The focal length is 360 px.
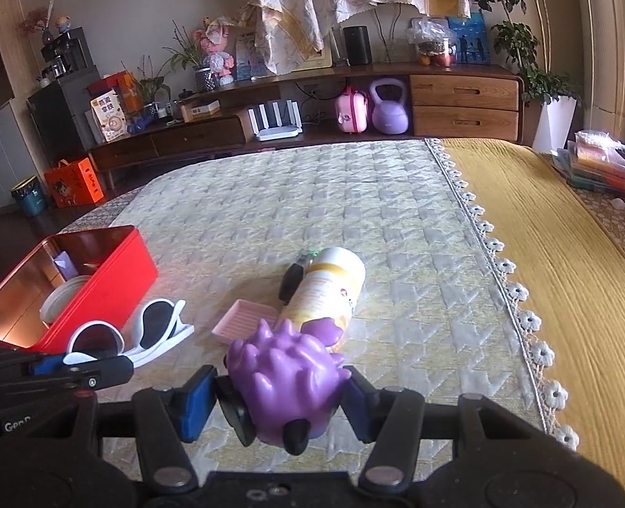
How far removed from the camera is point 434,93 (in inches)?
55.80

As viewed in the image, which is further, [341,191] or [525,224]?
[341,191]

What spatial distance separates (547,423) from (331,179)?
407mm

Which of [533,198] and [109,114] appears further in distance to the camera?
[109,114]

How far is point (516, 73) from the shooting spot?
1341mm

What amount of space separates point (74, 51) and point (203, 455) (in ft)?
9.078

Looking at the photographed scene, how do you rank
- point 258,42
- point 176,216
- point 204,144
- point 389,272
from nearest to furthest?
point 389,272 → point 176,216 → point 258,42 → point 204,144

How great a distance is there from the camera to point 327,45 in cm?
162.2

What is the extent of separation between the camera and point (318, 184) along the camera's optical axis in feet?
1.622

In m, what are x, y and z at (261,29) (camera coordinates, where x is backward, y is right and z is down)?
(-1.567, -0.230, -1.153)

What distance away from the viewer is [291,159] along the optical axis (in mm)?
598

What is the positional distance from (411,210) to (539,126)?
143.7 cm

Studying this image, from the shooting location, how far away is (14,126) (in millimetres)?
2000

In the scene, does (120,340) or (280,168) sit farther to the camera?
(280,168)

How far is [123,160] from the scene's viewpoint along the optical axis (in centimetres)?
200.7

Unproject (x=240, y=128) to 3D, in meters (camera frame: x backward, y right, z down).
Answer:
(-1.755, -0.355, -0.652)

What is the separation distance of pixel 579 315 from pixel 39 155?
125.94 inches

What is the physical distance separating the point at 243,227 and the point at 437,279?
0.237 meters

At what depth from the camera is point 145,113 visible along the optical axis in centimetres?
203.3

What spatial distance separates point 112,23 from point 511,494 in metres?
2.695

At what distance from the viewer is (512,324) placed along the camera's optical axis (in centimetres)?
24.9

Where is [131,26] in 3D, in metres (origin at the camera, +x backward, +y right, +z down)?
(-1.769, -1.104, -1.508)

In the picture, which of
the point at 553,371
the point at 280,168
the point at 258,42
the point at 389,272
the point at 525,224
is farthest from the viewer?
the point at 258,42
